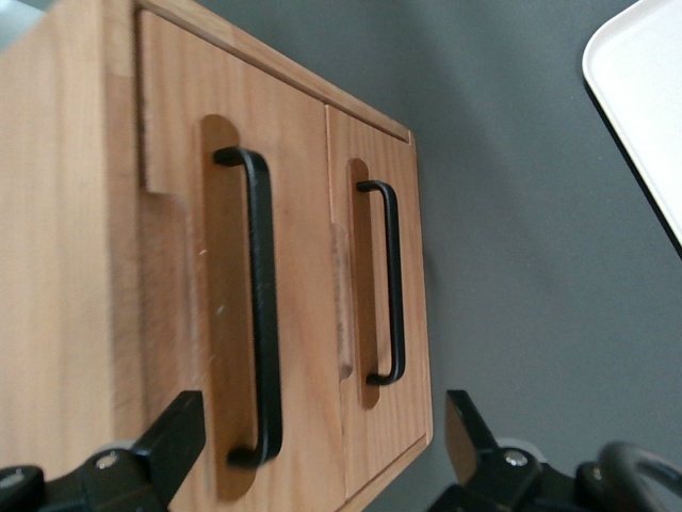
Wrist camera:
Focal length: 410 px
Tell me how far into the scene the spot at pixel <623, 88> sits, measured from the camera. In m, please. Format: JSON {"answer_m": 0.341}
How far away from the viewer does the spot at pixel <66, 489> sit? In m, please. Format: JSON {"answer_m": 0.094}
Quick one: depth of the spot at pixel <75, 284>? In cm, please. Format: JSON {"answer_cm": 18.5}
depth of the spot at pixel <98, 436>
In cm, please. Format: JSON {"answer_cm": 17.5}
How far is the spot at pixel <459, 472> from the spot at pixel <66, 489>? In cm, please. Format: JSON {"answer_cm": 10.2}
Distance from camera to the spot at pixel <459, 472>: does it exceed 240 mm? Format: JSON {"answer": false}
